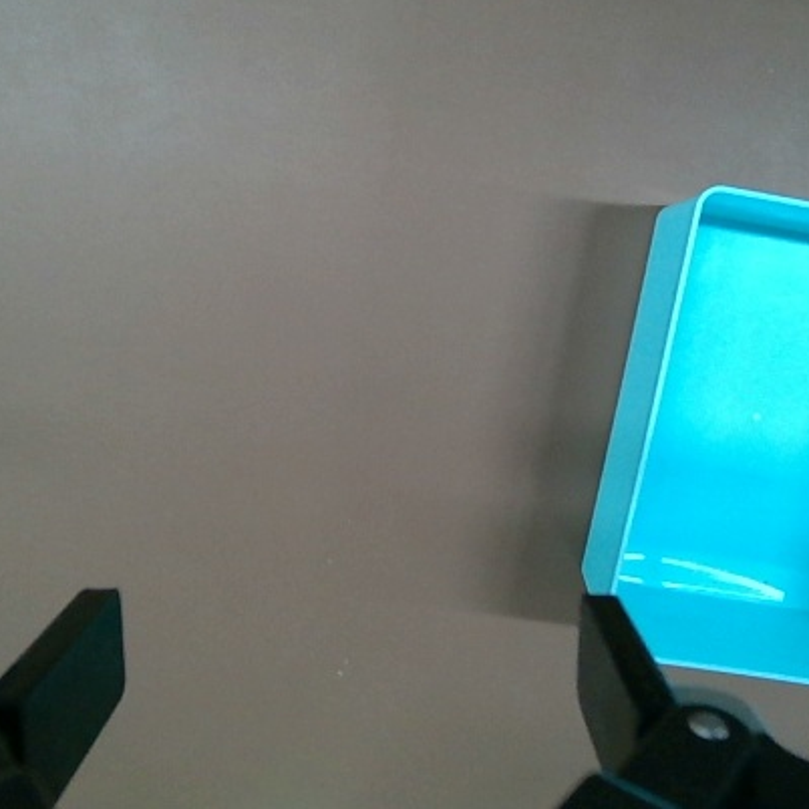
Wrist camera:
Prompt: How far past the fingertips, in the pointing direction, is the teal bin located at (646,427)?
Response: 35.2 cm.

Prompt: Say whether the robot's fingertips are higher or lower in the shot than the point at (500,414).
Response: Lower.

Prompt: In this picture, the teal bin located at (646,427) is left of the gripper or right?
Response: Right.

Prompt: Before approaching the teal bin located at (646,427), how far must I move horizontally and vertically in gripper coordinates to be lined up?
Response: 17.3 cm right, 4.7 cm down.

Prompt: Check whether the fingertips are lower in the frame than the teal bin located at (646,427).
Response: Yes.

